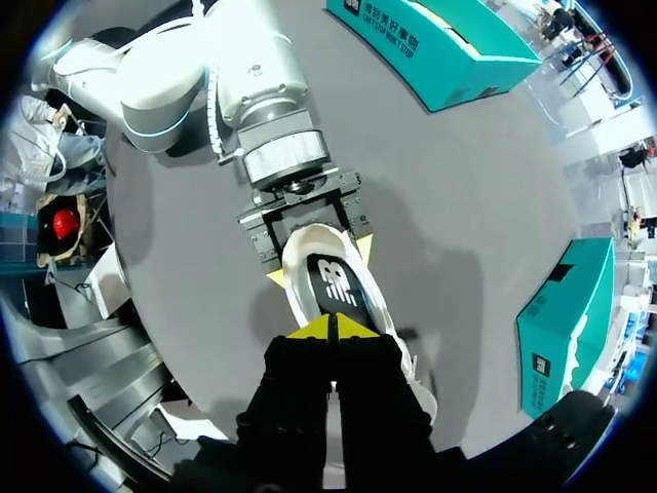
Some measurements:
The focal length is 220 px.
nearer the camera, point (376, 311) or point (418, 348)	point (376, 311)
measured distance point (418, 348) to point (398, 158)	27.7 cm
point (163, 146) depth value	21.6 cm
sensor-to-point (482, 163) distance	28.7 cm
camera proximity point (299, 267) vs point (467, 131)	point (299, 267)
d(point (482, 163), point (299, 267))	33.1 cm
estimated 3D distance, point (376, 311) to point (163, 146)	34.0 cm
point (398, 158) z-depth	28.4 cm
